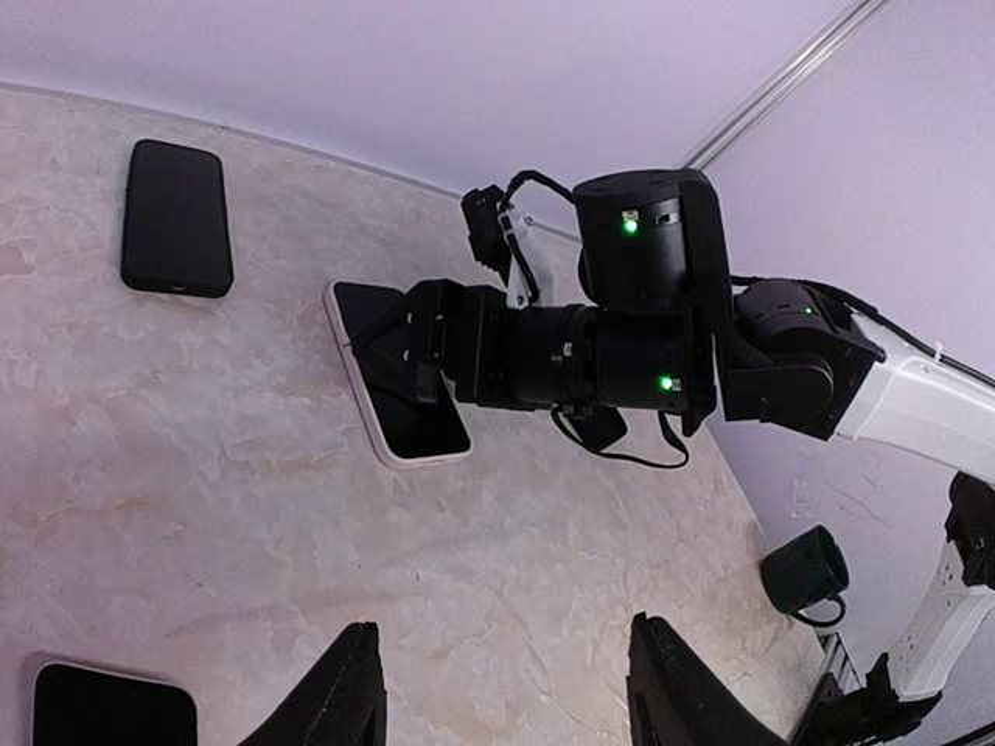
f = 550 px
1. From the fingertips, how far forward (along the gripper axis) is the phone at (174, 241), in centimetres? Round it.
25
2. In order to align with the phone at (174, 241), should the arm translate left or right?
left
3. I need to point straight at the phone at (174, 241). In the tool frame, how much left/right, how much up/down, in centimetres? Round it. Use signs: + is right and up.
[-21, 3]
